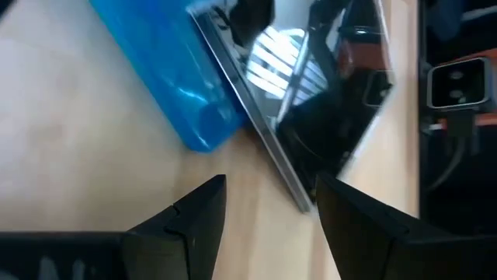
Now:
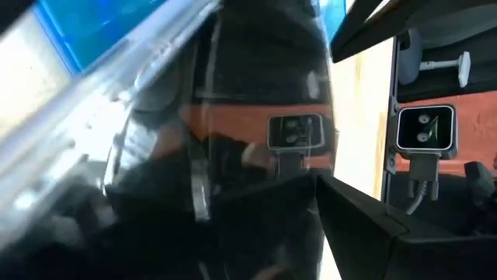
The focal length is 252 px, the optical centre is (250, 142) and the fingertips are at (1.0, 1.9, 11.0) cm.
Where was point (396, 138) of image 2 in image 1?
[428, 99]
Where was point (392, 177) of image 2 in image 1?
[429, 139]
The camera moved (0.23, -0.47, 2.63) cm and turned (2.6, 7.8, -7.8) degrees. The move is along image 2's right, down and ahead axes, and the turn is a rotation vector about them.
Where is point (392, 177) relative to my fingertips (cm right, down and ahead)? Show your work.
Same point in image 1: (429, 139)
Lens distortion: small
With the camera's turn undone = (429, 139) rotated by (-2.6, -7.8, 7.8) degrees = (380, 170)
Parallax in x = 380 - 392 = -12 px
Pixels from centre = 380 - 250 = 130 px
Depth = (focal length · move right - pixels from centre · move ahead) / parallax = (252 · 0.23 - 130 · 2.63) / (-12) = (57.96 - 341.9) / (-12) = -283.94 / (-12) = 23.7 cm
Right of the camera = (x - centre x) · depth / focal length = (392 - 250) · 23.7 / 252 = 13.4 cm
Down from the camera = (y - centre y) · depth / focal length = (177 - 142) · 23.7 / 252 = 3.3 cm
Offset = (right, down, depth) - fingertips = (13.4, 3.3, 23.7) - (1.0, 1.9, 11.0) = (12.4, 1.4, 12.7) cm
Would the fingertips close on that exact spot? no
